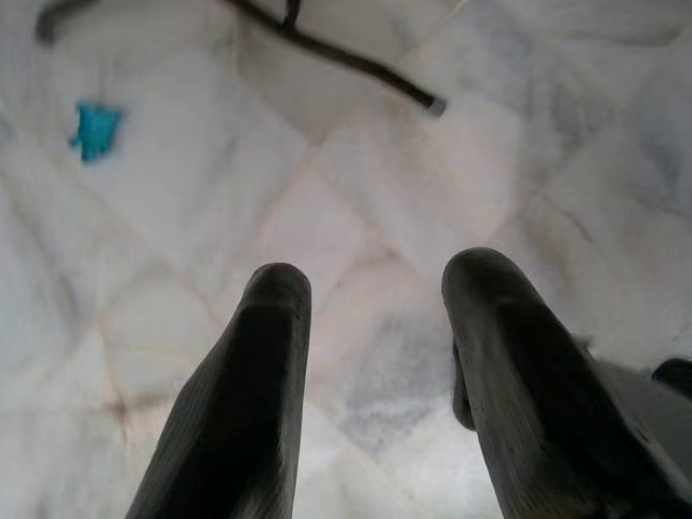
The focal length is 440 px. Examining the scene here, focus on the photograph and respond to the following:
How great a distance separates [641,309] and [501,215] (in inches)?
9.02

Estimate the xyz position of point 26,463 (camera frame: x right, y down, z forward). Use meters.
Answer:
(-0.524, 0.331, 0.738)

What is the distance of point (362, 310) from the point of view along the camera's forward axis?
0.66 metres

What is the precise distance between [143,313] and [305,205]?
12.10 inches

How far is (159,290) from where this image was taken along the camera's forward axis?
2.305 feet

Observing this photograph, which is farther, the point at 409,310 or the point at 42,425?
the point at 42,425

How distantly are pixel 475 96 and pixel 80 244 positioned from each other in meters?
0.65

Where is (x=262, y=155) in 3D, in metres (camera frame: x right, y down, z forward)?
(-0.130, -0.158, 0.680)

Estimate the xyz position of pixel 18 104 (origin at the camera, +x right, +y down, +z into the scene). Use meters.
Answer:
(-0.563, -0.267, 0.773)

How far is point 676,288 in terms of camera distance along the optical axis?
2.007 feet

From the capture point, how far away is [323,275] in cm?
66.6

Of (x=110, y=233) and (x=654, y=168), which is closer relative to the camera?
(x=654, y=168)

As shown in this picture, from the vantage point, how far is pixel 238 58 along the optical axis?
70.0cm

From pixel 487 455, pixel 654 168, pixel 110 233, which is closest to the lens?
pixel 487 455

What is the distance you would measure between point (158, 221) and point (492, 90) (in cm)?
53.7

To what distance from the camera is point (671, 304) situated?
613mm

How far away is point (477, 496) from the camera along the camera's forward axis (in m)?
0.64

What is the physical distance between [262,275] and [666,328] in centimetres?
69.2

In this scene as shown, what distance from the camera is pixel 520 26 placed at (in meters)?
0.64

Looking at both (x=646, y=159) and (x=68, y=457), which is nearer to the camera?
(x=646, y=159)

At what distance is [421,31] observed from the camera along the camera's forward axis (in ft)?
2.13

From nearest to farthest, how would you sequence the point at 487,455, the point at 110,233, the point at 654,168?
the point at 487,455 → the point at 654,168 → the point at 110,233

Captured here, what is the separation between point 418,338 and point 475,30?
0.45 metres
